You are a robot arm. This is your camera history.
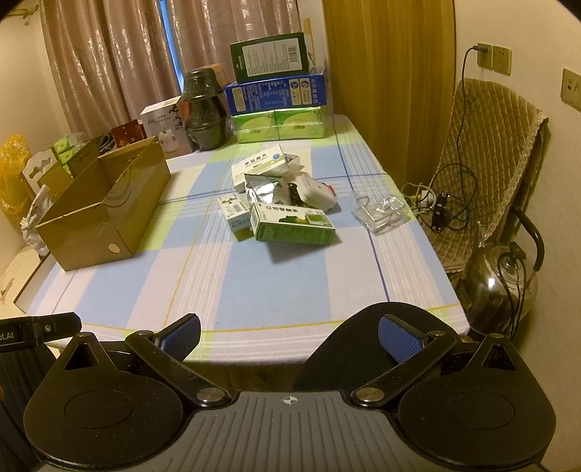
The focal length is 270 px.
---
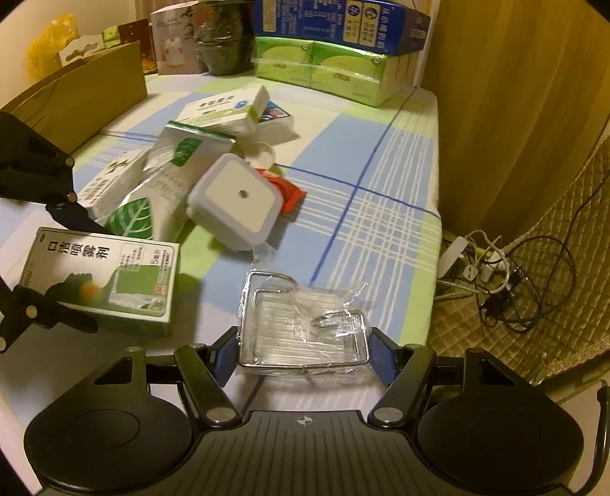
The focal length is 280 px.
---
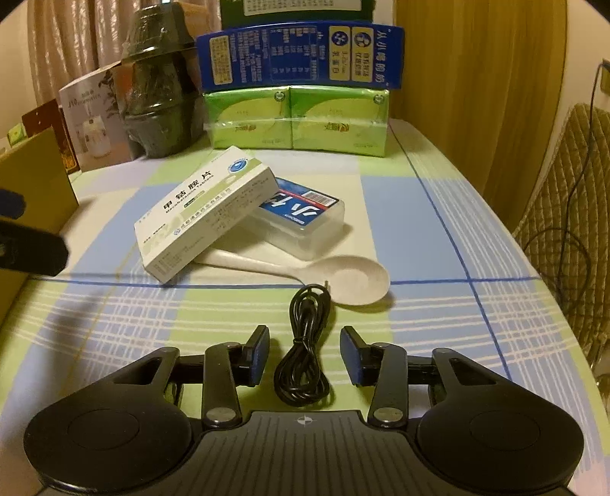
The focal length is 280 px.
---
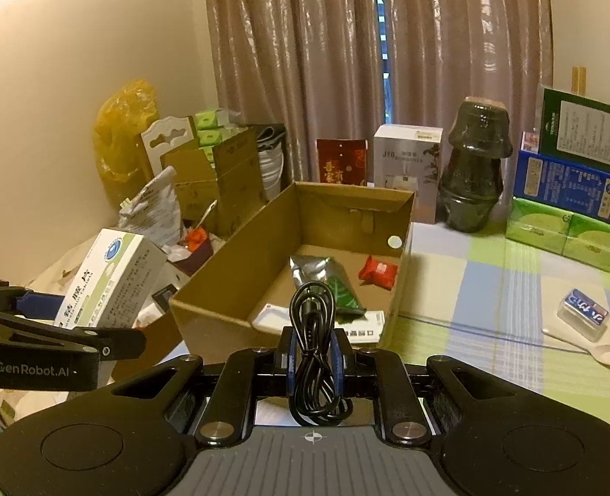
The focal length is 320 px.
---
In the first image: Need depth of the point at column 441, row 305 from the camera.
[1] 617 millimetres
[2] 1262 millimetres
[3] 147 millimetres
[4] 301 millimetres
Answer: [4] 301 millimetres
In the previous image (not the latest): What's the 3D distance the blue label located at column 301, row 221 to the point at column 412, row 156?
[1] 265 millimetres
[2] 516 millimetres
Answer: [1] 265 millimetres
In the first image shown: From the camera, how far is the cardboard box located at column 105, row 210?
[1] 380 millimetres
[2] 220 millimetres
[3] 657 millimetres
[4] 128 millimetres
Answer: [1] 380 millimetres
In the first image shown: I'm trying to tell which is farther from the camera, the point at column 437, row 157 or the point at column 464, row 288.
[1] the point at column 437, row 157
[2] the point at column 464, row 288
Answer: [1] the point at column 437, row 157
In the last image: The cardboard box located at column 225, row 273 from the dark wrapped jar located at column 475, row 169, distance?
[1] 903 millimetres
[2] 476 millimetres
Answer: [2] 476 millimetres
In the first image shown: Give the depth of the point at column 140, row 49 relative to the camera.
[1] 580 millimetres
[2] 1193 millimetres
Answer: [2] 1193 millimetres
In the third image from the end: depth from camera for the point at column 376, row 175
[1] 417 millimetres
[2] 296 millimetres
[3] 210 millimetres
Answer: [2] 296 millimetres
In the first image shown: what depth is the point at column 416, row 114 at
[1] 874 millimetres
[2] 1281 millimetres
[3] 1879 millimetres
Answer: [1] 874 millimetres
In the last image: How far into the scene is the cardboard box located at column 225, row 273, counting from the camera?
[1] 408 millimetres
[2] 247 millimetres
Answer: [1] 408 millimetres
